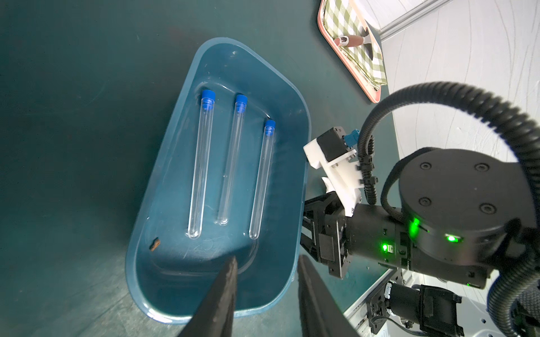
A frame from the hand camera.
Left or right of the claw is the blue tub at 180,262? To grasp the blue tub at 180,262, the jaws have to slide left.
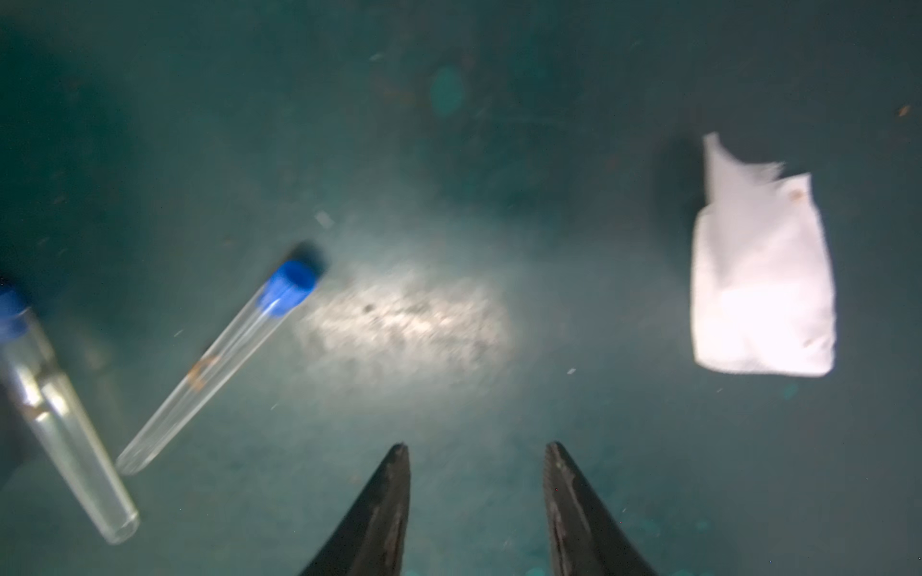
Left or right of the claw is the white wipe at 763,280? To grasp the white wipe at 763,280, the jaws have to slide right.
